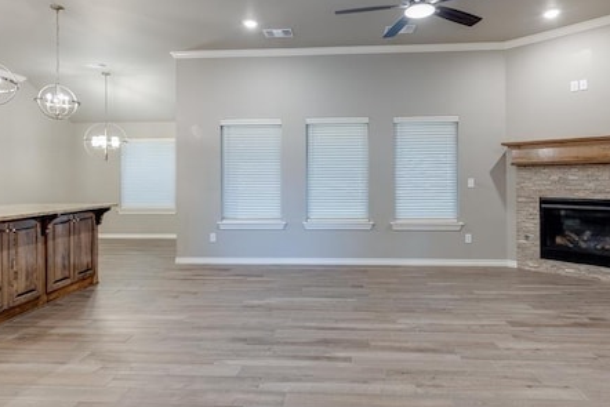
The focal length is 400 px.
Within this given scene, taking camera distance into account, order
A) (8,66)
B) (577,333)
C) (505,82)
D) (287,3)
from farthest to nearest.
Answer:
(8,66)
(505,82)
(287,3)
(577,333)

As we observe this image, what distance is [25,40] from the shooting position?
17.7 ft

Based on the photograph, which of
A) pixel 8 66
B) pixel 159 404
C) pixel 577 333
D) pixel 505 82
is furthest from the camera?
pixel 8 66

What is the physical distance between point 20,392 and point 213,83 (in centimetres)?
445

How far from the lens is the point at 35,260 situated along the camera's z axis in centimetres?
401

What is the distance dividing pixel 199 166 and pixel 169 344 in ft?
10.6

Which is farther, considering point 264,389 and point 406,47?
point 406,47

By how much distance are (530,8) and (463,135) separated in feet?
5.86

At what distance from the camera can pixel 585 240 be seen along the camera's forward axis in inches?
197

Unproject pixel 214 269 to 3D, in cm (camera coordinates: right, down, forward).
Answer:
(-125, 90, 563)

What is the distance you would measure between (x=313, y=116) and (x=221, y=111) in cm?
137

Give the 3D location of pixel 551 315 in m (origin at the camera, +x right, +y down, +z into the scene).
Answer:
(2.24, 1.01, 3.67)

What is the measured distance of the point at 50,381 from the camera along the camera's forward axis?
8.62ft

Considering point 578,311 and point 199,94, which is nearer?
point 578,311

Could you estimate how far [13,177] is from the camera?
7.37m

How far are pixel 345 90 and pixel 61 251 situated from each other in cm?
410

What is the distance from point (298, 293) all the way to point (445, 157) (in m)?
2.89

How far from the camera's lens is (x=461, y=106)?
5545 millimetres

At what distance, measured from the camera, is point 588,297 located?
4183mm

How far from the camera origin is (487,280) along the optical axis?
4.88 meters

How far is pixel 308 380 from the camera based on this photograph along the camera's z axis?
2595 mm

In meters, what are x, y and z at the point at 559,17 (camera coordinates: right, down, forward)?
(3.03, -2.22, 4.54)
